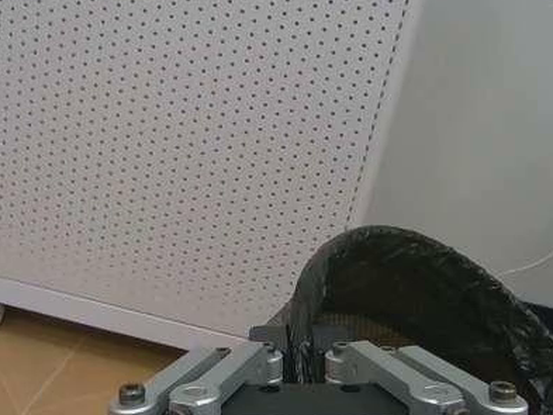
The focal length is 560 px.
depth reading for the spot at pixel (17, 168) (metres) = 0.730
depth reading for the spot at pixel (128, 128) (metres) = 0.703
depth reading for the spot at pixel (221, 230) (metres) = 0.733
depth reading for the spot at pixel (405, 141) (metres) = 1.161
depth reading for the spot at pixel (338, 208) (metres) = 0.713
